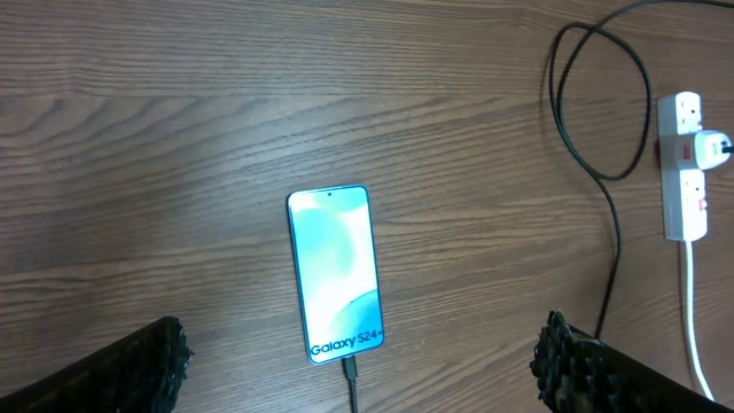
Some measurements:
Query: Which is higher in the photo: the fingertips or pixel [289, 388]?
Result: the fingertips
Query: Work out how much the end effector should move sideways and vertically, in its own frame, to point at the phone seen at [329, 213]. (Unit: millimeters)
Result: 34mm left, 82mm down
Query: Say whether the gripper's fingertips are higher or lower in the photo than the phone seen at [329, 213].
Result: lower
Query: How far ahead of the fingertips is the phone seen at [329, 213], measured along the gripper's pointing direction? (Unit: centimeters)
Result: approx. 23.0cm
